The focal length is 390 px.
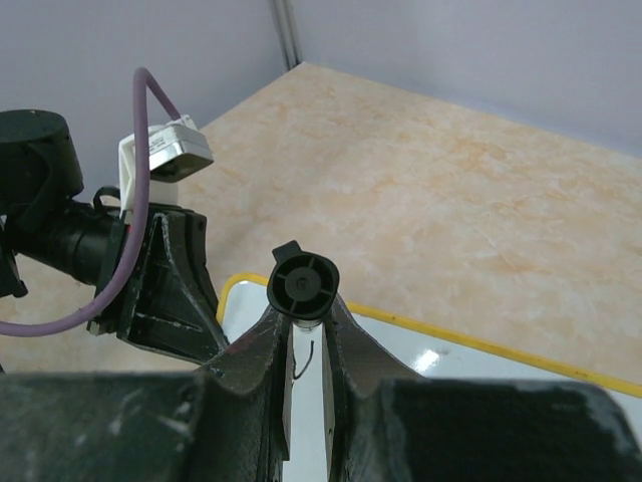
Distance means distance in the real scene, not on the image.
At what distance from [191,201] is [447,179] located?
14.66 inches

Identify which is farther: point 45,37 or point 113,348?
point 45,37

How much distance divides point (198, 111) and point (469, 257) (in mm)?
571

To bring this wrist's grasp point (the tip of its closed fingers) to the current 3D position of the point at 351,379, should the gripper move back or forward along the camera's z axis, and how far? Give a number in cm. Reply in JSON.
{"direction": "back", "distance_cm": 7.5}

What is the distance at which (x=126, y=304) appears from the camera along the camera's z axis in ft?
0.94

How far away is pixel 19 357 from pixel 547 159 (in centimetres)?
70.9

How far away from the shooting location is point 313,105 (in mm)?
709

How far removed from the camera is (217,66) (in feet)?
2.42

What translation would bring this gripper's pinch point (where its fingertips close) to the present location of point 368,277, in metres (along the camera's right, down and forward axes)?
(0.059, 0.018, 0.302)

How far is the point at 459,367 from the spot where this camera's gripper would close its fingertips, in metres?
0.13

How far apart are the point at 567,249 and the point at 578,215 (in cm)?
5.8

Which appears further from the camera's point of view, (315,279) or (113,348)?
(113,348)

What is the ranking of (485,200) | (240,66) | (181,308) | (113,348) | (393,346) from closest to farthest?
(393,346), (181,308), (113,348), (485,200), (240,66)

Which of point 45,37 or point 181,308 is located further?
point 45,37

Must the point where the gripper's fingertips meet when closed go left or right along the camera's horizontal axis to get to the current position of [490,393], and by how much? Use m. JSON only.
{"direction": "right", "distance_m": 0.018}

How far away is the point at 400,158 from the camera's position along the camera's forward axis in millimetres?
578

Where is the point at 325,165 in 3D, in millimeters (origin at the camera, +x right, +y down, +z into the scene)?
(7, -119, 595)

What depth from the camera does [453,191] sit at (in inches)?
20.37

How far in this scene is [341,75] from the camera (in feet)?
2.50

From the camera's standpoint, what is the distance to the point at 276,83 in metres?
0.78

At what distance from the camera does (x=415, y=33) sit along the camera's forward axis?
2.064 feet

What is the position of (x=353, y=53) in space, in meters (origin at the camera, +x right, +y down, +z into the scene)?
(0.062, -0.361, 0.742)

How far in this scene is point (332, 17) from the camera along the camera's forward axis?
721 mm

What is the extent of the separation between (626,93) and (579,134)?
7.5 centimetres

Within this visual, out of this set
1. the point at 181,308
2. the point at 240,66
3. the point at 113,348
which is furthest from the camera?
the point at 240,66

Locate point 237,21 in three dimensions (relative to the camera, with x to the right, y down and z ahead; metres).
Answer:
(-0.156, -0.415, 0.727)

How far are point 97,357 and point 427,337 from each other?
37.9cm
